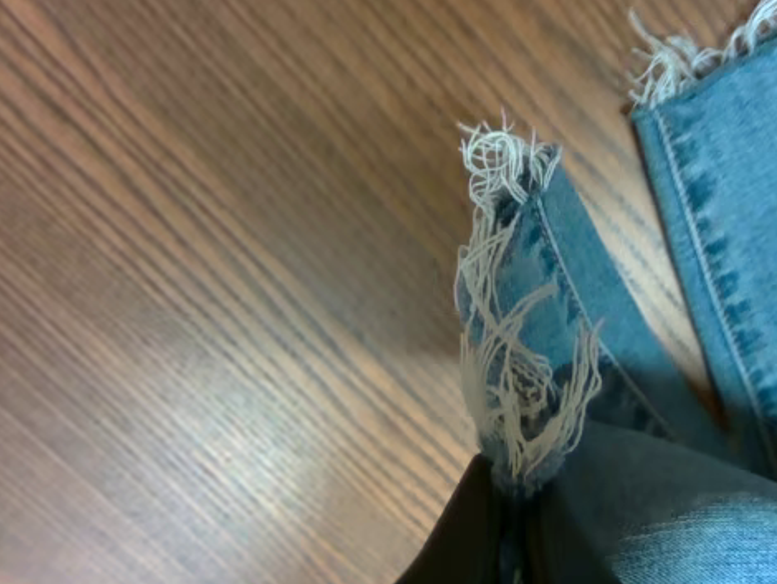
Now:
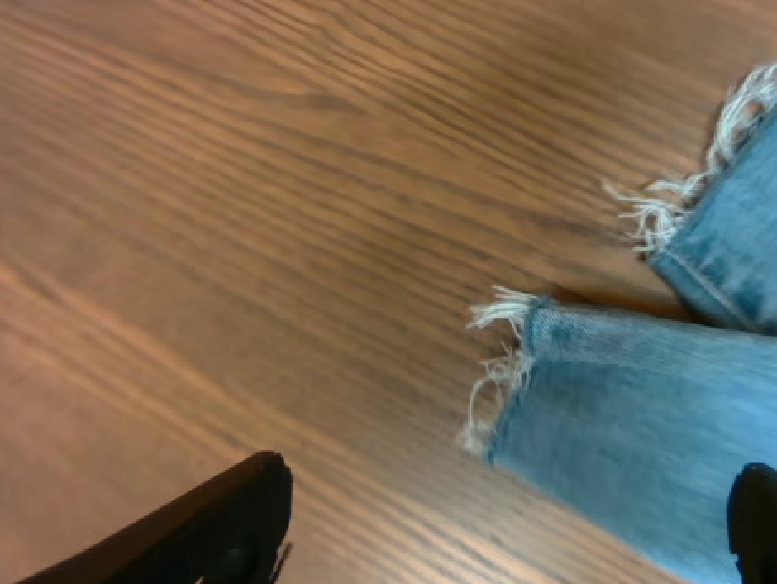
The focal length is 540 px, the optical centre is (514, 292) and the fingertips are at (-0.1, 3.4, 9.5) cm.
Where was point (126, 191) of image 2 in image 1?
out of view
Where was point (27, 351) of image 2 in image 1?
out of view
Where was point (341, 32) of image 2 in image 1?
out of view
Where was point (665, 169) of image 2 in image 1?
[686, 30]
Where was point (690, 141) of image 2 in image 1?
[719, 13]
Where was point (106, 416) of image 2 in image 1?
out of view
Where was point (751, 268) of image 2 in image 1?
[714, 163]
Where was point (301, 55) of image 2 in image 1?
out of view
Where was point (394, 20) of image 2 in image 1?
out of view
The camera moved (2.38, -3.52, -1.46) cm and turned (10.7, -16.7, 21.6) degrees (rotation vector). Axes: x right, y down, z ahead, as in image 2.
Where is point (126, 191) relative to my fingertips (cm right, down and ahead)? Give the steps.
Match in image 1: out of view, so can't triangulate
Estimated depth ≈ 21.6 cm
Right of the camera ≈ -15.8 cm
Down from the camera ≈ -4.1 cm
From the fingertips = (right, down, depth) - fingertips = (-15.8, -4.1, 21.6) - (-0.1, 3.4, 9.5) = (-15.7, -7.5, 12.1) cm
Is that point where the fingertips would close? no
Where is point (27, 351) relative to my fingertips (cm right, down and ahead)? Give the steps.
Match in image 1: out of view, so can't triangulate
Estimated depth ≈ 23.1 cm
Right of the camera ≈ -21.2 cm
Down from the camera ≈ 2.6 cm
From the fingertips = (right, down, depth) - fingertips = (-21.2, 2.6, 23.1) - (-0.1, 3.4, 9.5) = (-21.1, -0.8, 13.6) cm
Is that point where the fingertips would close? no
